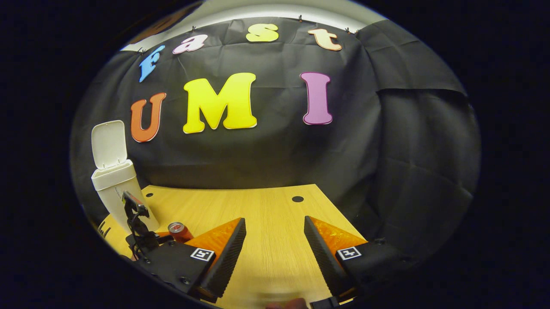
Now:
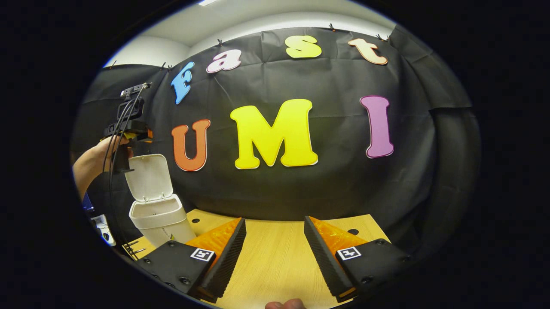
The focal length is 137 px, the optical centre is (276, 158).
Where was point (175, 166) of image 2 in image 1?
[131, 139]
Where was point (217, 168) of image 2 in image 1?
[167, 135]
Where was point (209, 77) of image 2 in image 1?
[173, 57]
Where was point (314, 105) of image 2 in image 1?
[258, 78]
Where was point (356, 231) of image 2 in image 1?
[301, 199]
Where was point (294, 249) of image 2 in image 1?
[238, 212]
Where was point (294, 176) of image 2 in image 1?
[235, 139]
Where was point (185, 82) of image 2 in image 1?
[152, 62]
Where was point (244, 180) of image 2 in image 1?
[190, 145]
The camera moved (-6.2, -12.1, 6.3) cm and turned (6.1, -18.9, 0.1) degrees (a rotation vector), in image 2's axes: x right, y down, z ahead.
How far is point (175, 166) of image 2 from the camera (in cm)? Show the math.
Match in image 1: (131, 139)
Lens distortion: too large to triangulate
Estimated depth ≈ 71.9 cm
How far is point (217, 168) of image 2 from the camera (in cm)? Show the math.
Match in image 1: (167, 135)
Lens distortion: too large to triangulate
Estimated depth ≈ 65.1 cm
